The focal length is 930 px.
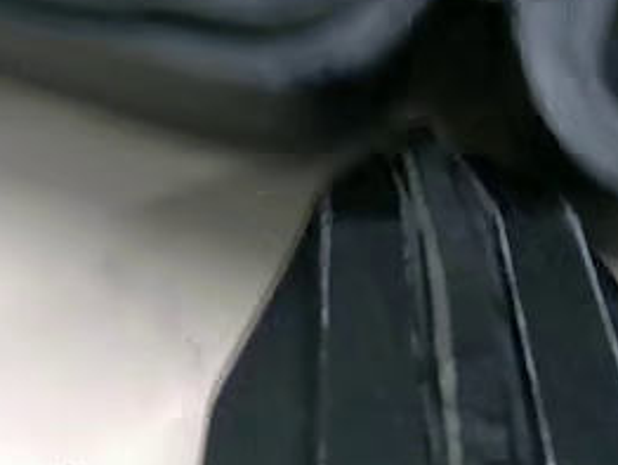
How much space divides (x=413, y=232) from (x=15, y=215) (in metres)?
0.059

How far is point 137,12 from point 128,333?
0.126ft

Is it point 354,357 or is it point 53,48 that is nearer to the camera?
point 354,357

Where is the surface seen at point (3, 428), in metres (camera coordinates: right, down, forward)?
(-0.034, 0.021, 0.109)

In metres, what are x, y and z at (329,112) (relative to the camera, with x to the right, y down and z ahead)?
(0.002, -0.011, 0.085)

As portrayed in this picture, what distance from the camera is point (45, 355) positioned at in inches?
4.29

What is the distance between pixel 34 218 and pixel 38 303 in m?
0.010

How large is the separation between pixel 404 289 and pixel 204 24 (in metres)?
0.033

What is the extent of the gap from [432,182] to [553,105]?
12mm

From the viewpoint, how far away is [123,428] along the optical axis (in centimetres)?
10.5

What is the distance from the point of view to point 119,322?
0.107 metres

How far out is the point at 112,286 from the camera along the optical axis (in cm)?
10.8

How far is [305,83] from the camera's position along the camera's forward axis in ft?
0.259

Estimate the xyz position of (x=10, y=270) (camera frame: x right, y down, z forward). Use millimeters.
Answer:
(-34, 4, 112)

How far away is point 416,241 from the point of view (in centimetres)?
7.1

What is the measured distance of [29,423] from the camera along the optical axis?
0.355ft

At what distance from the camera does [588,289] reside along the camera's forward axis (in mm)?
68

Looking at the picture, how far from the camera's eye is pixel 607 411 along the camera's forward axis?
0.189ft
